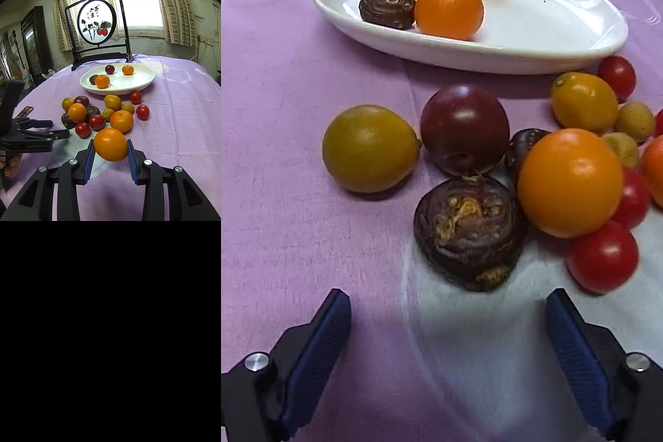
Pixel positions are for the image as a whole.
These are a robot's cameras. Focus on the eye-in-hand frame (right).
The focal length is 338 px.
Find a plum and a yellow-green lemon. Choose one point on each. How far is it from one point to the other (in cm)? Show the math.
Plum: pixel (464, 129), depth: about 13.6 cm
Yellow-green lemon: pixel (370, 150), depth: about 13.0 cm
Gap in the image plane: about 3.9 cm
Depth gap = 13.6 - 13.0 = 0.6 cm
Total distance = sqrt(gap in the image plane^2 + depth gap^2) = sqrt(3.9^2 + 0.6^2) = 3.9 cm
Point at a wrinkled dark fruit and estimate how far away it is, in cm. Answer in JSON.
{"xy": [469, 234], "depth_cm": 11.8}
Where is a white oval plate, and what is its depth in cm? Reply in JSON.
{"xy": [563, 64], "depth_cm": 17.3}
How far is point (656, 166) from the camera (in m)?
0.147
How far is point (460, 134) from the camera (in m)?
0.137
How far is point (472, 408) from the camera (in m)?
0.104
